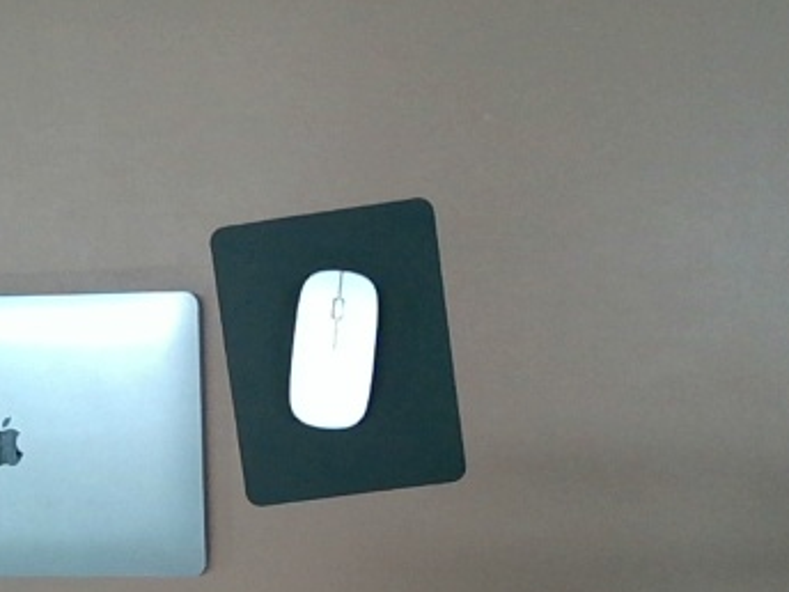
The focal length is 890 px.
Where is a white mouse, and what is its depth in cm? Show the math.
Position in the image: (331, 375)
Edge pixels: (326, 428), (340, 271)
Span in the image = √((340 − 326)² + (428 − 271)²) = 158 px
Actual span ≈ 11.4 cm
Distance from the camera = focal length × actual span / span in the image = 890 × 11.4 / 158 = 64.2 cm
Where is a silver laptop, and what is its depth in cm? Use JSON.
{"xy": [1, 434], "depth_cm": 66.8}
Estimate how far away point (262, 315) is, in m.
0.66
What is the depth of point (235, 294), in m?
0.66
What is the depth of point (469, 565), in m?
0.66
